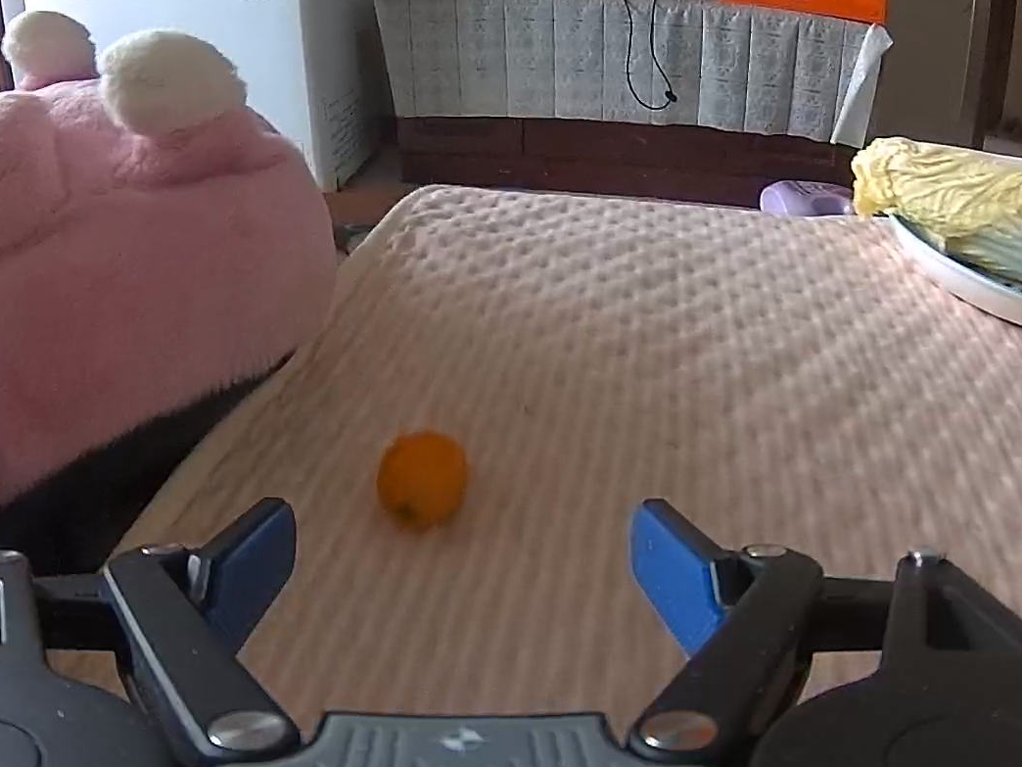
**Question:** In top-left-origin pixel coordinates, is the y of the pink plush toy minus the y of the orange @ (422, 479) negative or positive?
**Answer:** negative

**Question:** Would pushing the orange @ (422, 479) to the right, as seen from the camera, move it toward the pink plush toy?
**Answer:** no

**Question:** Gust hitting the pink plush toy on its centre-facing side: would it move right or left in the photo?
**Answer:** left

